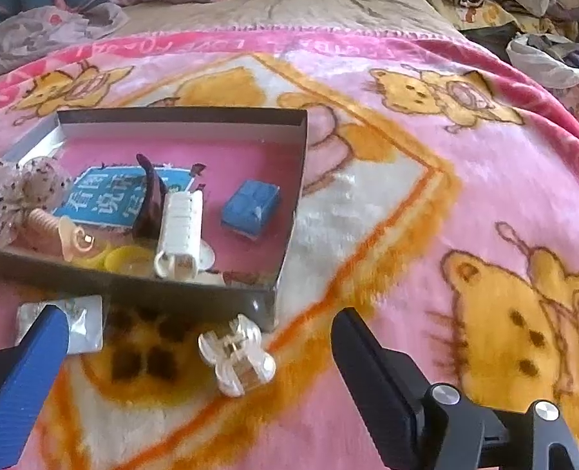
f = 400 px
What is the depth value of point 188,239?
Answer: Approx. 242 millimeters
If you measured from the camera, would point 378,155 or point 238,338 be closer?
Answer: Point 238,338
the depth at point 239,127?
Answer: Approx. 396 millimeters
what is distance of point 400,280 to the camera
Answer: Approx. 268 millimeters
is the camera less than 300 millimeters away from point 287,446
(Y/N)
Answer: Y
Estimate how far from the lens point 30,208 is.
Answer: Approx. 282 millimeters
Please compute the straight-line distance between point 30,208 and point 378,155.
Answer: Approx. 330 millimeters
